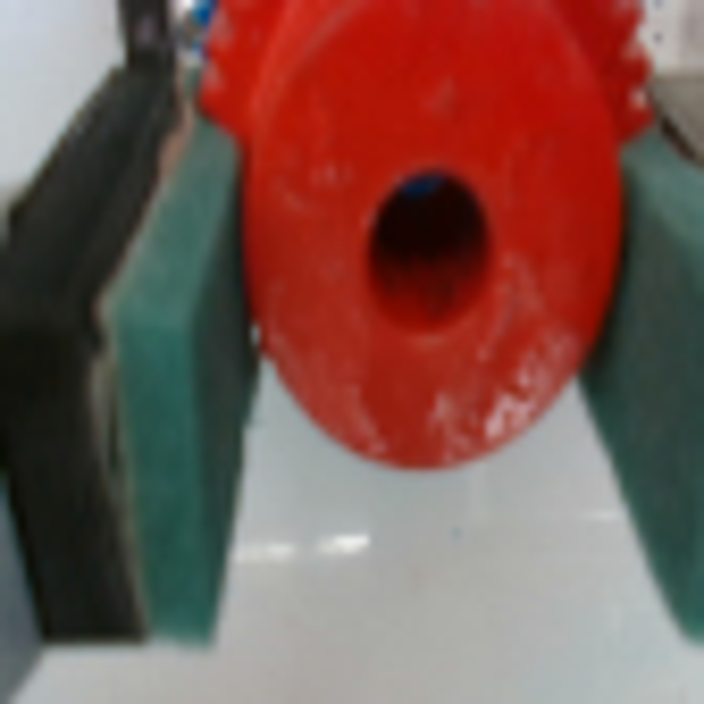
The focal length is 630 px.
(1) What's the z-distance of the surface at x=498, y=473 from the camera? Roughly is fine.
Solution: About 38 cm.
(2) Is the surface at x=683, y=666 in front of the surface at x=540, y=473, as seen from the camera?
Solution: No.
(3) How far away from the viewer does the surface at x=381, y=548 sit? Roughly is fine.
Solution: About 40 cm.
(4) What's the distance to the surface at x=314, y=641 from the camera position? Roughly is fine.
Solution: About 41 cm.
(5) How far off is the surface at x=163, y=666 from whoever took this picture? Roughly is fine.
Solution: About 42 cm.
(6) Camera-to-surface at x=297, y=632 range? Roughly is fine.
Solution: About 41 cm.
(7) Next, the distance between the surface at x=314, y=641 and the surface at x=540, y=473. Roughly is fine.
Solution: About 19 cm.
